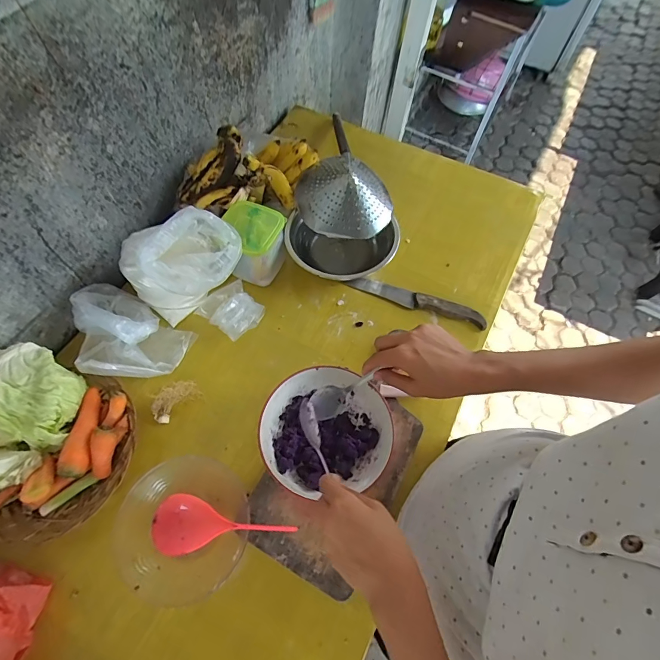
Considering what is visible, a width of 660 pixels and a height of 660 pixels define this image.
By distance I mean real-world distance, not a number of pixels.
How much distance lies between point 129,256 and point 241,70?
42.8 cm

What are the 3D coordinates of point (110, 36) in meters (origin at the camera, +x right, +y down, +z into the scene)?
(-0.275, -0.368, 0.484)

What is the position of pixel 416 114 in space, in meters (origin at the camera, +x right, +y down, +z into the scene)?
(0.442, -1.095, 1.965)

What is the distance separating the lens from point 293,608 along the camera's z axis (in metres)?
0.48

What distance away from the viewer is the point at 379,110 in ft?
3.85

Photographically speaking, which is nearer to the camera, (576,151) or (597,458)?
(597,458)

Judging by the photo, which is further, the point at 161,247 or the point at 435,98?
the point at 435,98

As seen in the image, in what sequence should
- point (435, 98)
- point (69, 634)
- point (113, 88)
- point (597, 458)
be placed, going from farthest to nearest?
point (435, 98)
point (113, 88)
point (69, 634)
point (597, 458)

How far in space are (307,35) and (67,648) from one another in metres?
1.15

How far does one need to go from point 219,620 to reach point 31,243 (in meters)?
0.54

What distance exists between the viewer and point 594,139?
209.6 cm

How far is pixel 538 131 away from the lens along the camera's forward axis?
2.05 metres

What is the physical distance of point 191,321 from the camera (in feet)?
2.09

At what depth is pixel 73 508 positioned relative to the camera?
500 mm

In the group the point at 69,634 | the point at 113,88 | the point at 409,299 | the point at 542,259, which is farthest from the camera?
the point at 542,259

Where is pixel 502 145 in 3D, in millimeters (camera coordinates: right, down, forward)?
(881, -942, 1975)

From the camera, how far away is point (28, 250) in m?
0.51

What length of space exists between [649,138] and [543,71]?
696 mm

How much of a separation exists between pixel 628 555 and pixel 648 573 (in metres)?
0.01

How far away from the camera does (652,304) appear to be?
1.58 meters

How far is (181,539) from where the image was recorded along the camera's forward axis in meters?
0.49

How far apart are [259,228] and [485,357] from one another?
1.294 feet
